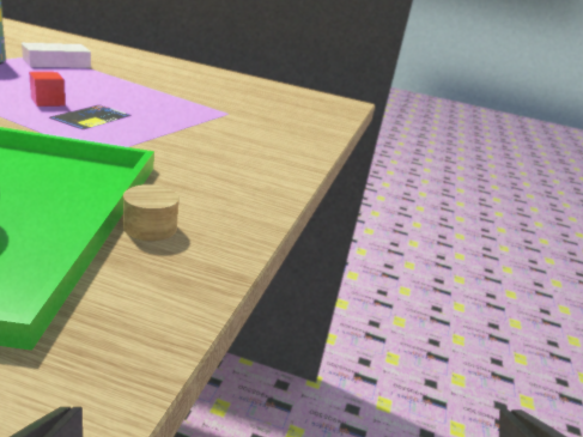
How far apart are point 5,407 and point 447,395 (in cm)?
137.3

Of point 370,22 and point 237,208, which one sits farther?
point 370,22

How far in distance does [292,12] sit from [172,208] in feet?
2.431

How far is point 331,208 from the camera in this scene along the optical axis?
1.185 m

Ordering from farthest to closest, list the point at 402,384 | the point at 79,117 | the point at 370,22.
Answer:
the point at 402,384, the point at 370,22, the point at 79,117

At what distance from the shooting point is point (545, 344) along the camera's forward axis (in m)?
1.732

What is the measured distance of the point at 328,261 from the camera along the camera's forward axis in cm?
124.1

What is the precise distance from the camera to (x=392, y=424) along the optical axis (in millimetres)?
1318

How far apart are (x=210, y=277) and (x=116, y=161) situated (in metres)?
0.213

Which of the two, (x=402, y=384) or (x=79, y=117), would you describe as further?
(x=402, y=384)

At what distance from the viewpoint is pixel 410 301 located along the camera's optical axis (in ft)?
5.998

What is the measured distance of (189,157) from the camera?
58.7 cm

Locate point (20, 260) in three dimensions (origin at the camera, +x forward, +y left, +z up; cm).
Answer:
(36.4, 18.9, -2.9)

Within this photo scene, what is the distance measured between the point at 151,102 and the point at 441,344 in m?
1.251

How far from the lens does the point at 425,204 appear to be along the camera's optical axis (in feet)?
8.576

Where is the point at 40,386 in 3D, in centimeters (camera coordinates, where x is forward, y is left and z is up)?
(27.5, 13.3, -8.9)

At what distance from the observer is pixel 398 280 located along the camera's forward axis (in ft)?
6.347

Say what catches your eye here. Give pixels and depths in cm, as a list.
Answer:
- card (90, 116): 64.6 cm
- cube (47, 89): 64.6 cm
- tray (16, 236): 38.9 cm
- box (56, 55): 81.0 cm
- cylinder (150, 212): 40.7 cm
